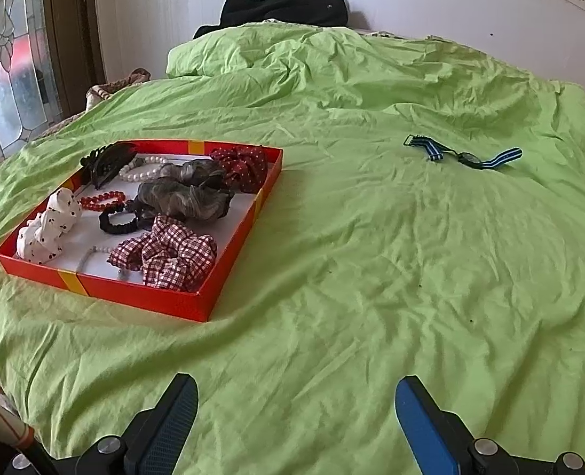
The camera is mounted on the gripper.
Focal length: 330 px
Along the camera's viewing axis, point (443, 398) is 18 centimeters out.
Point (456, 356) appears at a camera distance of 20 centimeters.
The difference in camera distance, point (117, 95) minus point (432, 68), is 10 centimeters.
Looking through the camera, point (420, 447) is about 8 centimeters away.
The depth of point (171, 181) is 27 centimeters.
